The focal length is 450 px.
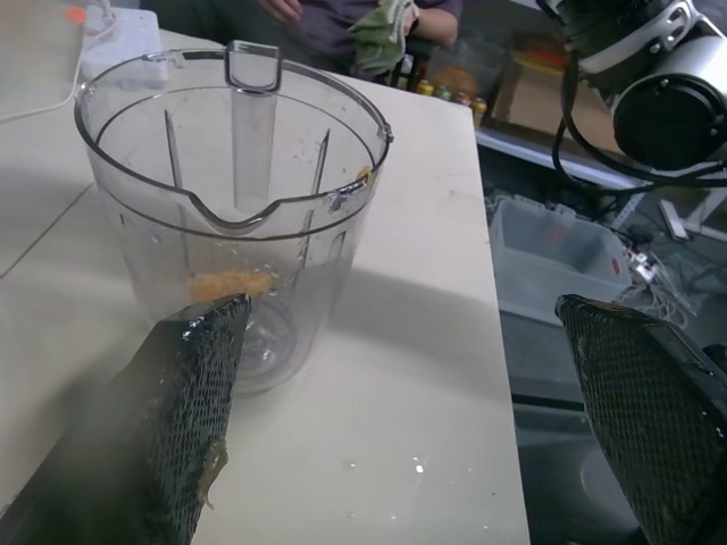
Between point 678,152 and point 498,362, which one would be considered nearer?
point 678,152

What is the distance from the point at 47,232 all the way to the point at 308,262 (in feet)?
0.901

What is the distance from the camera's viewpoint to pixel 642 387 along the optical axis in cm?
7.1

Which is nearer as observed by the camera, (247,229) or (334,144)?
(247,229)

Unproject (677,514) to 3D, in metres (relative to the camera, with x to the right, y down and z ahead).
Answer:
(0.045, 0.035, 0.063)

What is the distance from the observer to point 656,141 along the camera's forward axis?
0.270 meters

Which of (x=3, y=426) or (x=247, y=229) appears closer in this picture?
(x=247, y=229)

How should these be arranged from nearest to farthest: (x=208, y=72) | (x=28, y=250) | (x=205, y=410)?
(x=205, y=410) → (x=208, y=72) → (x=28, y=250)

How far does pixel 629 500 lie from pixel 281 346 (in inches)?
7.66

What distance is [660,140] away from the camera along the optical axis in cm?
26.8

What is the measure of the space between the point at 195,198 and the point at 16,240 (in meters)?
0.283

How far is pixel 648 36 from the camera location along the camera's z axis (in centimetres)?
25.6

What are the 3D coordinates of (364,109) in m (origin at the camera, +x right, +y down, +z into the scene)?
(0.000, -0.079, 0.216)

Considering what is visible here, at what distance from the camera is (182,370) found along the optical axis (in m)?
0.064

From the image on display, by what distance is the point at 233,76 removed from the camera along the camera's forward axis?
0.765ft

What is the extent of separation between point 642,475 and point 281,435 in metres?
0.235

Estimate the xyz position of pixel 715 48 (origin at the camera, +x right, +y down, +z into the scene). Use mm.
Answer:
(201, -128, 252)

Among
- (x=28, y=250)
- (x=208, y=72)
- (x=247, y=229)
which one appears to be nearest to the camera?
(x=247, y=229)

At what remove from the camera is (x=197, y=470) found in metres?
0.069

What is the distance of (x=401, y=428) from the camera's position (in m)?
0.294

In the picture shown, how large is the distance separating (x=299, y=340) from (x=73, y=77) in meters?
0.474

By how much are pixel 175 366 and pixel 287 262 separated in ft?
0.389

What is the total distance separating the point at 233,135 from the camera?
0.252 metres
